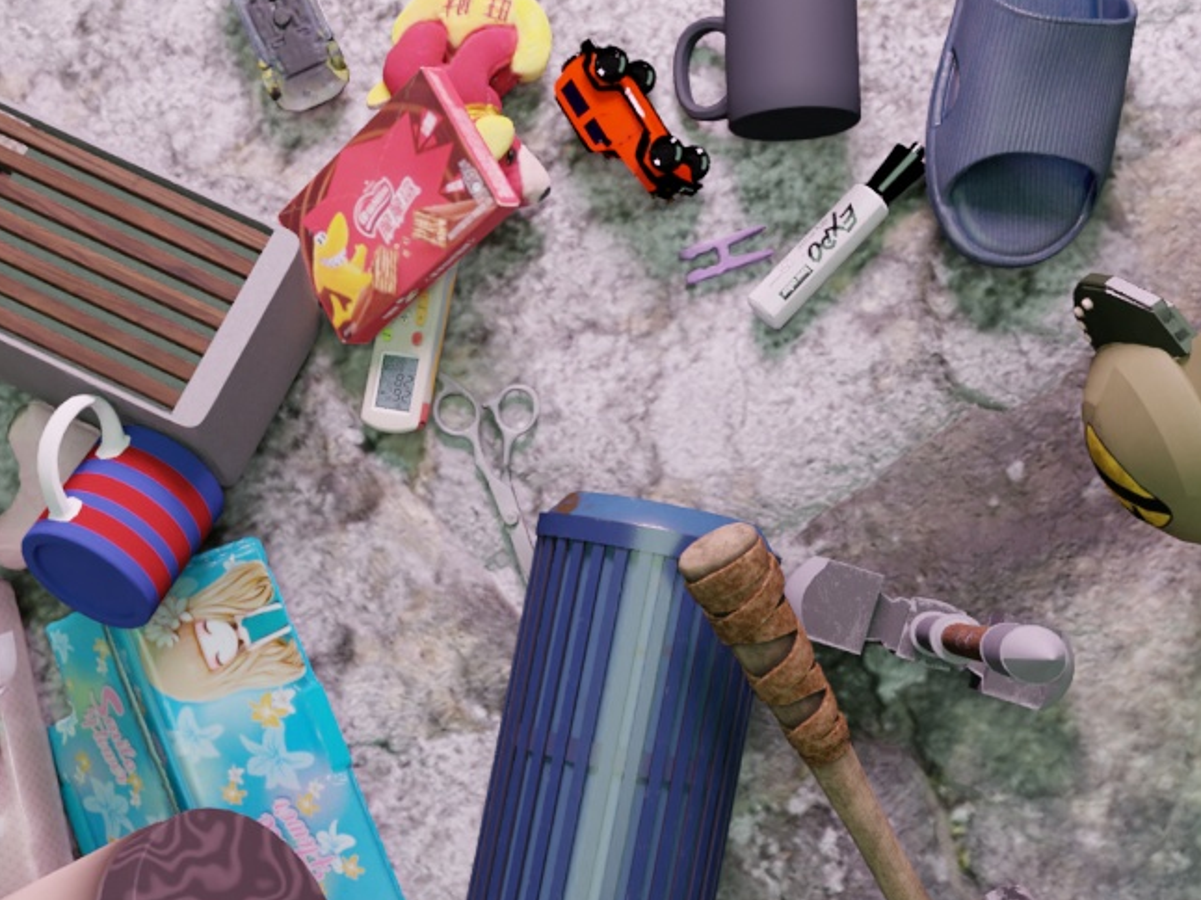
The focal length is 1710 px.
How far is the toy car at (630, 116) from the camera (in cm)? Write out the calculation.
Edges: (585, 40), (685, 196)
True size ≈ 10.1 cm
Size in the image = √((685 - 585)² + (196 - 40)²) = 185 px
Distance = focal length × true size / size in the image = 1710 × 10.1 / 185 = 93.4 cm
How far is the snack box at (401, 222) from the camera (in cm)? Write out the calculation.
Edges: (313, 288), (481, 133)
True size ≈ 12.3 cm
Size in the image = √((481 - 313)² + (288 - 133)²) = 229 px
Distance = focal length × true size / size in the image = 1710 × 12.3 / 229 = 91.8 cm
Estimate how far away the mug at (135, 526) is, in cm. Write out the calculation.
Edges: (163, 433), (61, 601)
True size ≈ 10.0 cm
Size in the image = √((163 - 61)² + (601 - 433)²) = 197 px
Distance = focal length × true size / size in the image = 1710 × 10.0 / 197 = 86.8 cm
